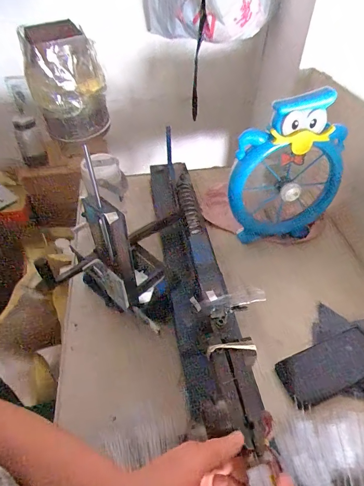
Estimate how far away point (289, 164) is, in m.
0.59
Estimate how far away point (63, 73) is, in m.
0.24
